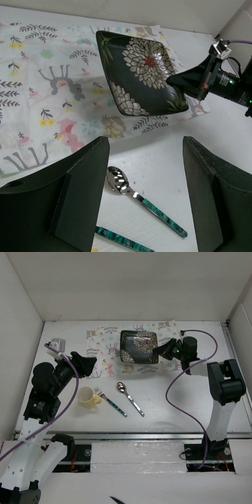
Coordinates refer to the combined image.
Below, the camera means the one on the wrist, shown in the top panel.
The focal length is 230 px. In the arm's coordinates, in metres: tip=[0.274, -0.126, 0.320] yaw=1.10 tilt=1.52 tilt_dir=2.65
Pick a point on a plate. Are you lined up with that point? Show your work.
Plate: pixel (139, 74)
Spot straight below the gripper: (67, 224)
Gap right in the picture ≈ 0.075 m
Gap up in the picture ≈ 0.283 m
Picture right, in the arm's axes = (cos(yaw), sin(yaw)) = (cos(1.10), sin(1.10)) = (0.454, 0.891)
Picture up, in the arm's axes = (-sin(yaw), cos(yaw)) = (-0.891, 0.454)
Move = gap right * picture right + gap up * picture up = 0.075 * (0.454, 0.891) + 0.283 * (-0.891, 0.454) = (-0.218, 0.195) m
Target = tip + move = (0.274, -0.126) + (-0.218, 0.195) = (0.056, 0.069) m
Distance to move = sqrt((-0.218)^2 + 0.195^2) = 0.292 m
Lined up (within 0.02 m)? 0.292 >= 0.02, so no
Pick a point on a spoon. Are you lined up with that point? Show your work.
Spoon: pixel (143, 199)
Spot straight below the gripper: (67, 224)
Gap right in the picture ≈ 0.132 m
Gap up in the picture ≈ 0.054 m
Picture right, in the arm's axes = (cos(yaw), sin(yaw)) = (cos(1.10), sin(1.10)) = (0.454, 0.891)
Picture up, in the arm's axes = (-sin(yaw), cos(yaw)) = (-0.891, 0.454)
Move = gap right * picture right + gap up * picture up = 0.132 * (0.454, 0.891) + 0.054 * (-0.891, 0.454) = (0.012, 0.142) m
Target = tip + move = (0.274, -0.126) + (0.012, 0.142) = (0.286, 0.016) m
Distance to move = sqrt(0.012^2 + 0.142^2) = 0.143 m
Lined up (within 0.02 m)? 0.143 >= 0.02, so no
